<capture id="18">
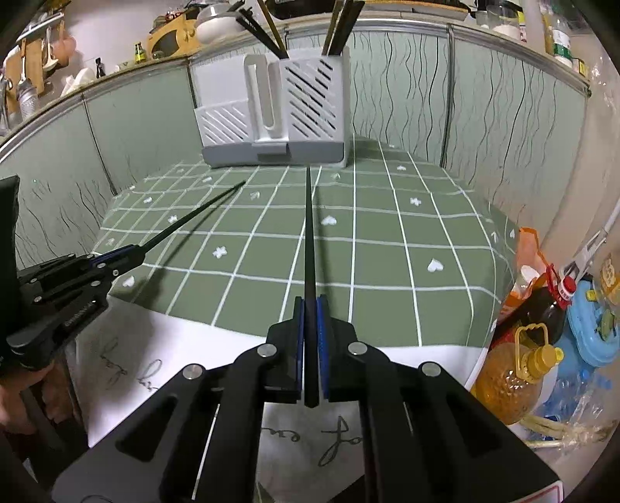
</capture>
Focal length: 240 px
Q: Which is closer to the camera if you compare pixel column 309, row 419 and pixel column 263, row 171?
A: pixel column 309, row 419
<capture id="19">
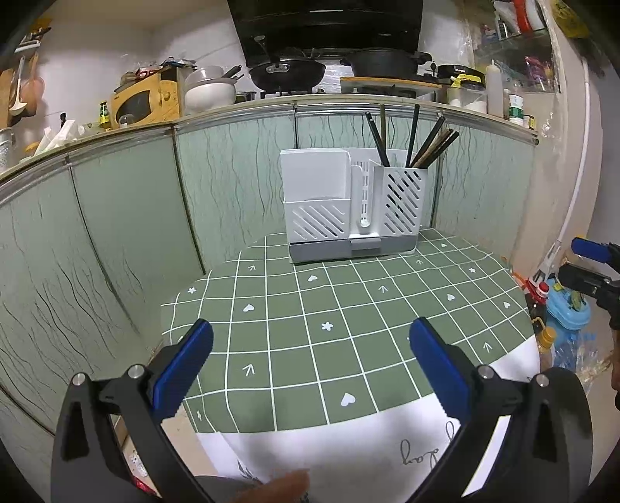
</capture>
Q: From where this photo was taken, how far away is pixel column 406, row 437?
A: 158 mm
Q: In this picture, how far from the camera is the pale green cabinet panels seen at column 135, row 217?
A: 571 mm
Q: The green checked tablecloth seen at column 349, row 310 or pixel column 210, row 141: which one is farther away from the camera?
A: pixel column 210, row 141
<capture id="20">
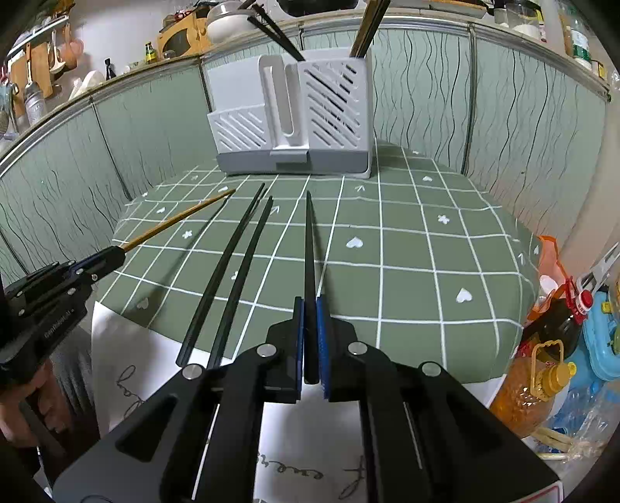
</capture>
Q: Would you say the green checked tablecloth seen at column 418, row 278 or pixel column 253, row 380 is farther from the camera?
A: the green checked tablecloth seen at column 418, row 278
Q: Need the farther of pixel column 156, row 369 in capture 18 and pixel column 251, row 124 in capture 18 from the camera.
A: pixel column 251, row 124 in capture 18
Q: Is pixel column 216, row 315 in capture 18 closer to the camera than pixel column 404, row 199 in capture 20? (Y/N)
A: Y
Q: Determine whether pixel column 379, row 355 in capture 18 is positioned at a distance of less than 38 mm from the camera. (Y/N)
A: N
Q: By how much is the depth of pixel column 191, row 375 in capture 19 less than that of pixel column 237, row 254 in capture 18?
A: 129 mm
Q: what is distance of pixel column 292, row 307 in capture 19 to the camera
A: 319 mm
